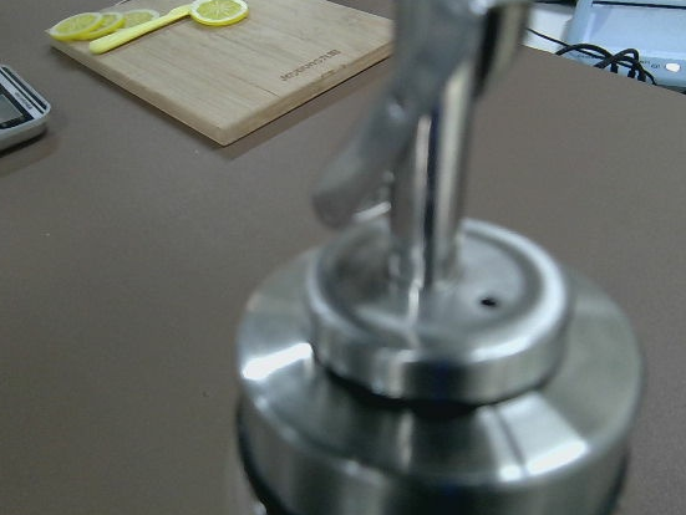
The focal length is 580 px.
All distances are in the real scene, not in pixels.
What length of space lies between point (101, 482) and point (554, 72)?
46.9cm

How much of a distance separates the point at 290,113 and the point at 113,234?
0.603 feet

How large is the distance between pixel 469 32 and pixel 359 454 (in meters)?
0.081

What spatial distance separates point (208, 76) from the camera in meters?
0.521

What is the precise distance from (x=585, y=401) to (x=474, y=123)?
1.201 ft

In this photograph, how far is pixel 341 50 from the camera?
0.537 metres

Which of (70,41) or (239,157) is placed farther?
(70,41)

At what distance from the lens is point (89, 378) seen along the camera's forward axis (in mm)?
310

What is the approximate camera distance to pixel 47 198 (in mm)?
434

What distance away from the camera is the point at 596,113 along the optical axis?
0.456 metres

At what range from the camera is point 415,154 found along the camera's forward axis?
0.114 meters

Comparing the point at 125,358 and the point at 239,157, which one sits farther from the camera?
the point at 239,157

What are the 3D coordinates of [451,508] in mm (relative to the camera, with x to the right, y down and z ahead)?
(21, 49, 112)

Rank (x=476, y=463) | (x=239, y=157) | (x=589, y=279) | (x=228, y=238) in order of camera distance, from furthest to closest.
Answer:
(x=239, y=157), (x=228, y=238), (x=589, y=279), (x=476, y=463)

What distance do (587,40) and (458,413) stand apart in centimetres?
72.3

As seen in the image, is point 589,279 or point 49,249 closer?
point 589,279

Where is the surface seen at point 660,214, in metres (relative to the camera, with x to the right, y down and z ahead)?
(0.203, -0.028, 0.366)

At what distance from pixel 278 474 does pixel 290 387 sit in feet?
0.061

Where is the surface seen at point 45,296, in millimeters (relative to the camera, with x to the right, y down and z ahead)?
(-184, 24, 359)

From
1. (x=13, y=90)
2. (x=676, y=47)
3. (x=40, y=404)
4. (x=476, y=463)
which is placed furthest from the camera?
(x=676, y=47)

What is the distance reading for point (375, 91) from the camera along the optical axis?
0.510m

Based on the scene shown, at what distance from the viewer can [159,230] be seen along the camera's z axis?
1.298 ft

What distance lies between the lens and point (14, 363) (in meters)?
0.322
